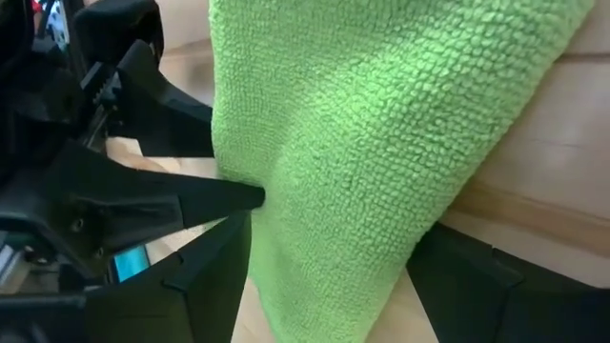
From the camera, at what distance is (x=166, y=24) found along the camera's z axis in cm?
22.7

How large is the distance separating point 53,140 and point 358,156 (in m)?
0.124

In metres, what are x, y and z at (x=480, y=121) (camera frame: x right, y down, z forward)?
(0.044, -0.012, 0.077)

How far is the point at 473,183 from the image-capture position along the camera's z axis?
0.305ft

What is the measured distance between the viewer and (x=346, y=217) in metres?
0.103

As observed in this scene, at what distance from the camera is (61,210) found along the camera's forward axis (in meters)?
0.112

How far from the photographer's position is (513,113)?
0.248ft

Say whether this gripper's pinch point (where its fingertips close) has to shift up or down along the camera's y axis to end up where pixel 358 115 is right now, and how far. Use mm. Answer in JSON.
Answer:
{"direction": "up", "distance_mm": 35}

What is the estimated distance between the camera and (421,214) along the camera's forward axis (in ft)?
0.297

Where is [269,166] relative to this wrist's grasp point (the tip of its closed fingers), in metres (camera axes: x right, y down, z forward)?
(-0.025, -0.020, 0.025)

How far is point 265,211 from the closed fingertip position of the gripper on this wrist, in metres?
0.046

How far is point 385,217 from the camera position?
0.095 metres

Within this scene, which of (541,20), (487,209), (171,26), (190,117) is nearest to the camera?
(541,20)

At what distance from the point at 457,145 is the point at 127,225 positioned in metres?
0.128

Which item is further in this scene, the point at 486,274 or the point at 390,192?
the point at 390,192

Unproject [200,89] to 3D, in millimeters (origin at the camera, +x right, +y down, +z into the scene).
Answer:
(-69, -54, 206)

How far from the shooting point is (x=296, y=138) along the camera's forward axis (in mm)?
118

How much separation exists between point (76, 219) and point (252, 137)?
0.074 m

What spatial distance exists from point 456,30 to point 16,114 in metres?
0.153

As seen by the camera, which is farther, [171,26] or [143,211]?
[171,26]

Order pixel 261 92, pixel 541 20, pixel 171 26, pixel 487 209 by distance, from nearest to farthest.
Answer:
1. pixel 541 20
2. pixel 487 209
3. pixel 261 92
4. pixel 171 26

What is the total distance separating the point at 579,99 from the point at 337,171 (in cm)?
6.4

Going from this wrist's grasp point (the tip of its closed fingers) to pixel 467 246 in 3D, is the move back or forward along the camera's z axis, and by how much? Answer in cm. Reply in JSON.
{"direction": "back", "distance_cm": 3.0}

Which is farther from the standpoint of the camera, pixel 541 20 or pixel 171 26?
pixel 171 26

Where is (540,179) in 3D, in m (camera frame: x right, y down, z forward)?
(0.062, 0.002, 0.081)

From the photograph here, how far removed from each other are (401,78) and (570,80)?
3.9 centimetres

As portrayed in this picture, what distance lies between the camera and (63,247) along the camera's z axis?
0.377 feet
